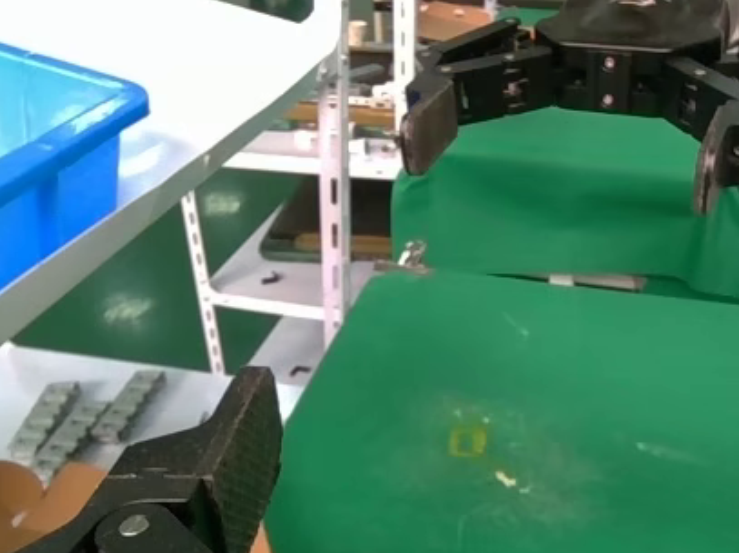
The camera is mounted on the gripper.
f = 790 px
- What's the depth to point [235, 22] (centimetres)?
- about 76.2cm
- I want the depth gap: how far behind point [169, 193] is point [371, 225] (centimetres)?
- about 120.1cm
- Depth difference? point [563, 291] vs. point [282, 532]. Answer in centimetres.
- about 30.8cm
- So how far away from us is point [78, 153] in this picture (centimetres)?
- about 40.2cm
